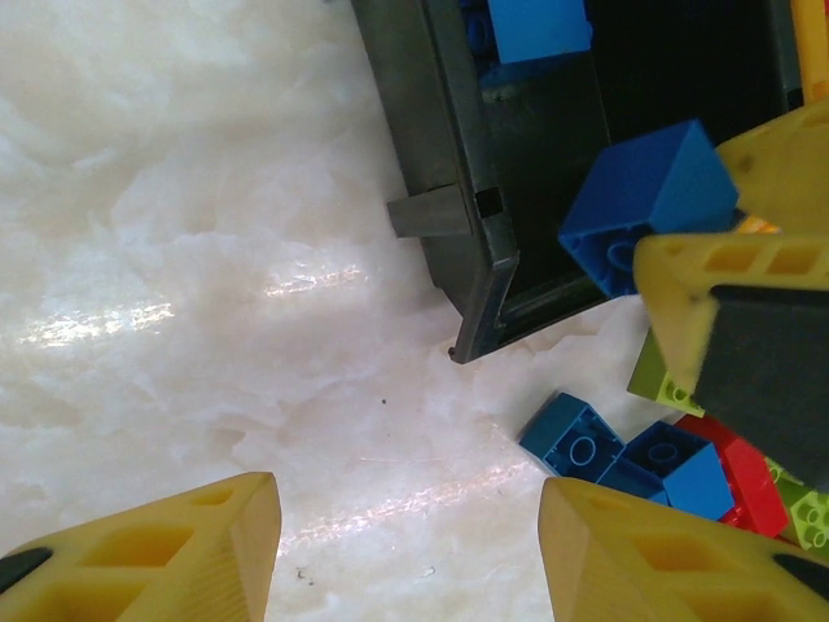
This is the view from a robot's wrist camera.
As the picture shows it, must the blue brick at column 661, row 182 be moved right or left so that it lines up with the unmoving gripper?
left

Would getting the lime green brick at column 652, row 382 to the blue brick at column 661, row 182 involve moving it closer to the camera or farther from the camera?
closer

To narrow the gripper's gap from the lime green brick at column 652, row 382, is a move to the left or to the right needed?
right

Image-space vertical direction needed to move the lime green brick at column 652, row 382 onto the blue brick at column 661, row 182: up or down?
up

